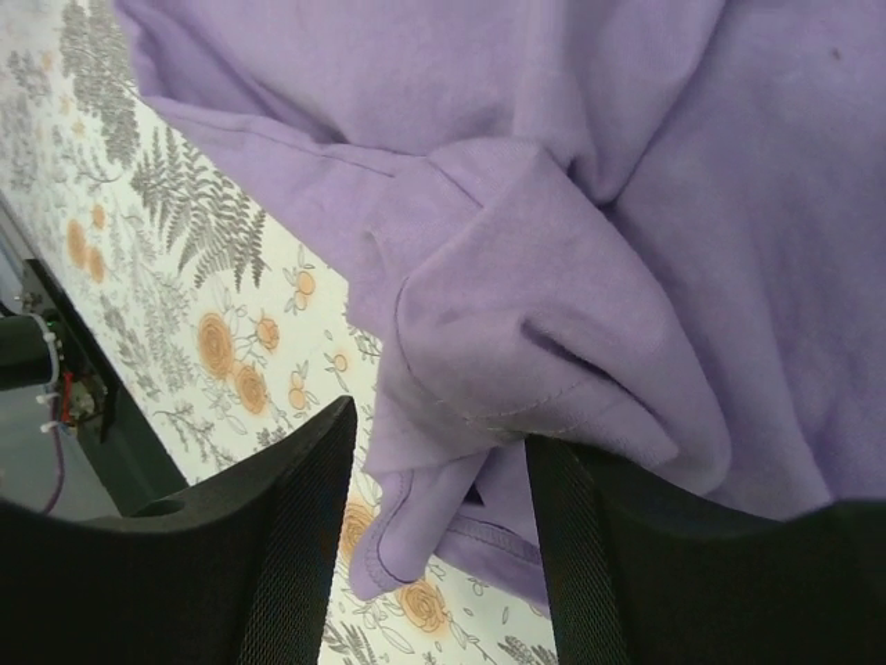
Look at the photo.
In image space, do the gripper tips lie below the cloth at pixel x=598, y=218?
yes

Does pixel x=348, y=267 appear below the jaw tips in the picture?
no

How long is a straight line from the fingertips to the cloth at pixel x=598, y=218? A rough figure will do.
~7 cm

